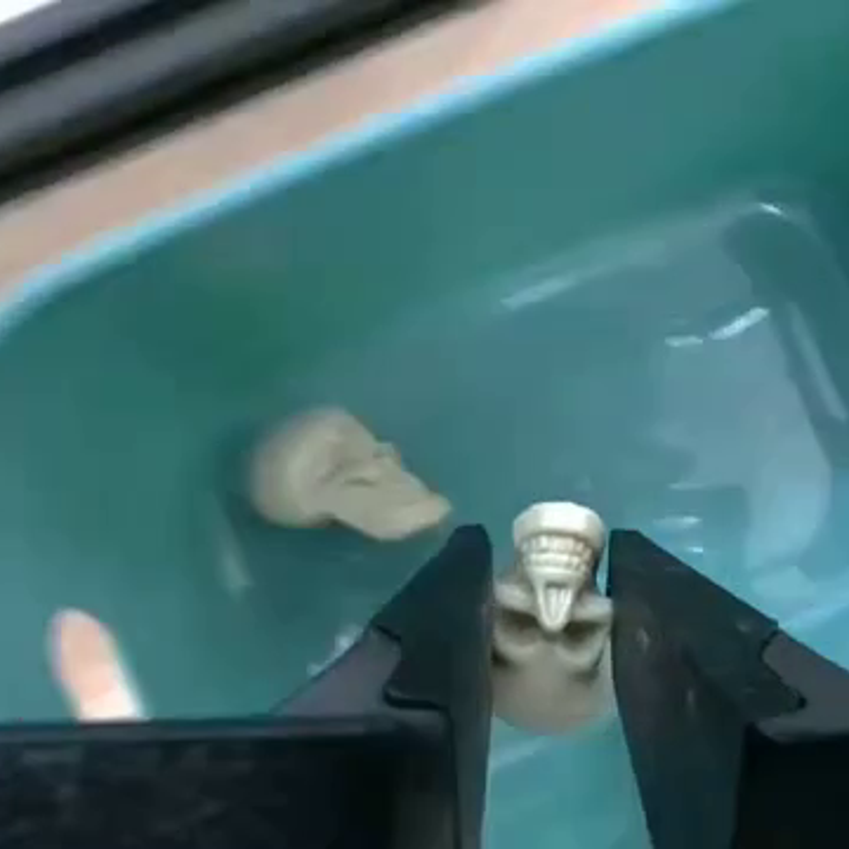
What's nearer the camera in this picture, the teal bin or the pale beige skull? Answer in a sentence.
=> It looks like the teal bin is nearer.
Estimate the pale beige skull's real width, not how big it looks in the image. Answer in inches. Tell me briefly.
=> Approximately 0.7 inches.
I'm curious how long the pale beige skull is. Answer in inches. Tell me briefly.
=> close to 1.2 inches
